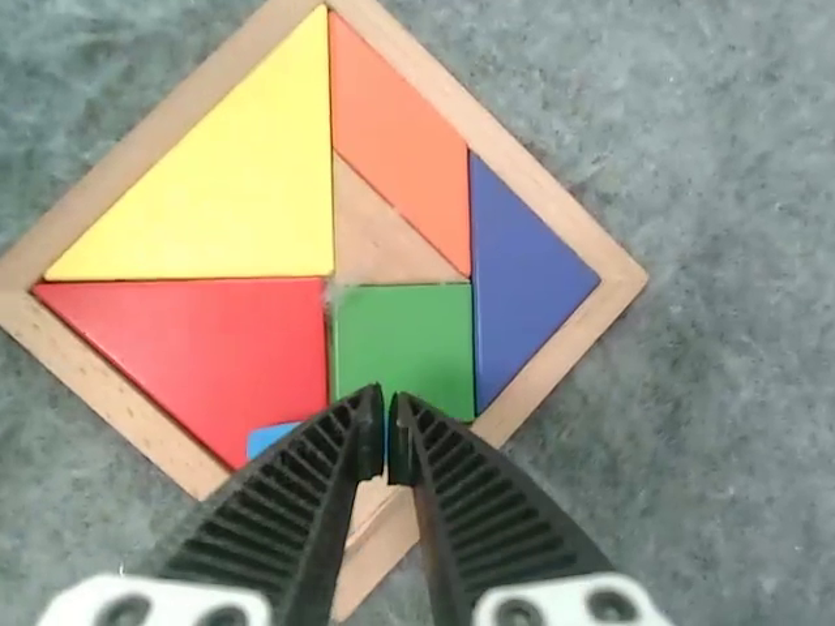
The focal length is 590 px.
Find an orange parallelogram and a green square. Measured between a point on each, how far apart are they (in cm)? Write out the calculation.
Orange parallelogram: pixel (399, 136), depth ≈ 16.3 cm
Green square: pixel (402, 342), depth ≈ 15.9 cm
Offset in the image plane ≈ 5.7 cm
Depth offset = 16.3 − 15.9 = 0.4 cm
Distance = √(offset in the image plane² + depth offset²) = √(5.7² + 0.4²) = 5.7 cm
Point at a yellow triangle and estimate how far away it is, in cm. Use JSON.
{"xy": [228, 183], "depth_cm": 15.9}
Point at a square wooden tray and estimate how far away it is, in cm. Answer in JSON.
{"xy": [611, 281], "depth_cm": 16.7}
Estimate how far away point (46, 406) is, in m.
0.156
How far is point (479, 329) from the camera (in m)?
0.162
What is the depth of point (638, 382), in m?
0.172
